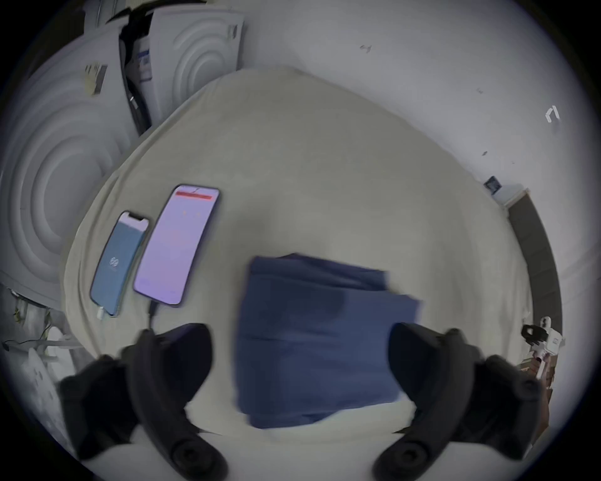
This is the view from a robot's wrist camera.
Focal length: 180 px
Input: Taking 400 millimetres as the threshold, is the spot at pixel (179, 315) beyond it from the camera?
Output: no
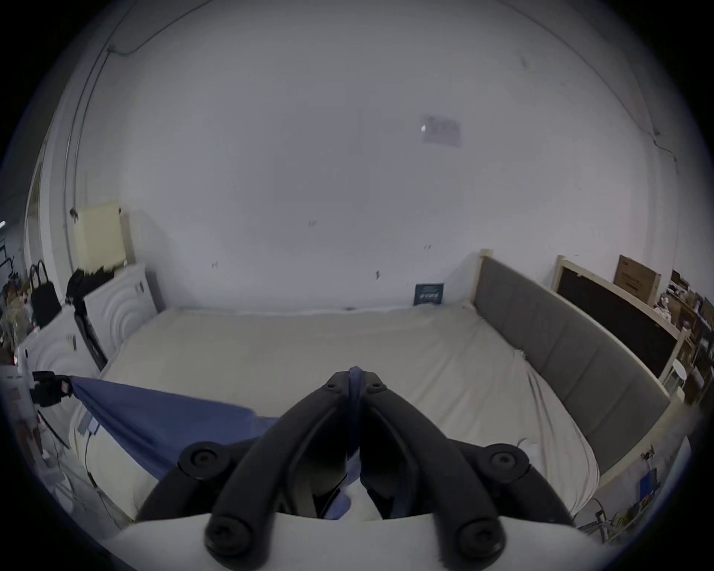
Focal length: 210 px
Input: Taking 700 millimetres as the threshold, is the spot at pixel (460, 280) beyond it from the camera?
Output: yes
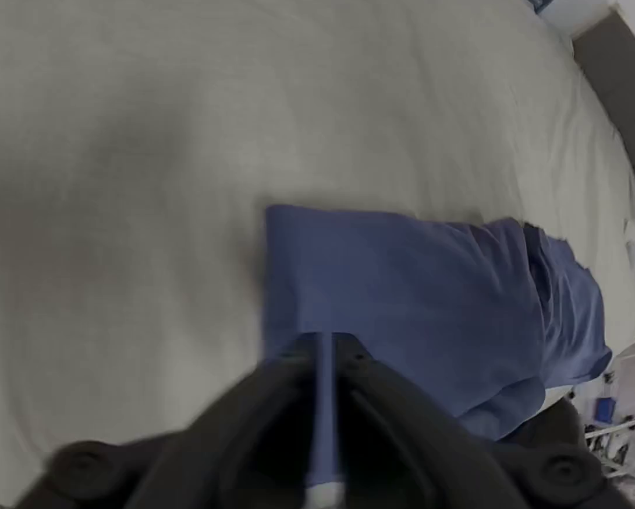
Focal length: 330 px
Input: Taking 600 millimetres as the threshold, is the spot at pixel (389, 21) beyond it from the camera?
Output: no
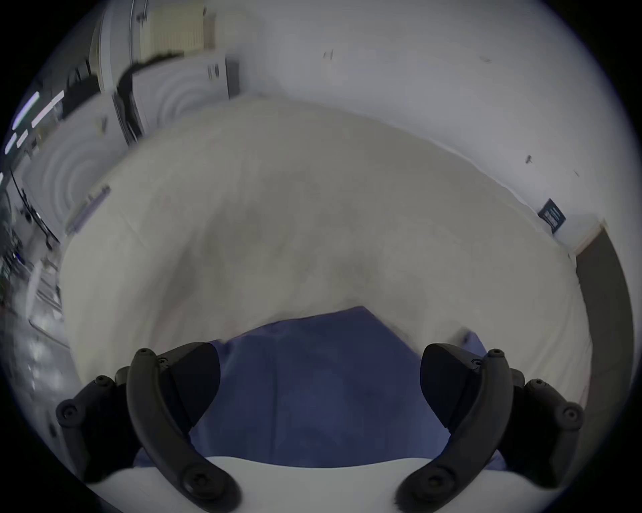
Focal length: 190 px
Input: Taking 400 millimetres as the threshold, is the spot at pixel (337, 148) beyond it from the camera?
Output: no
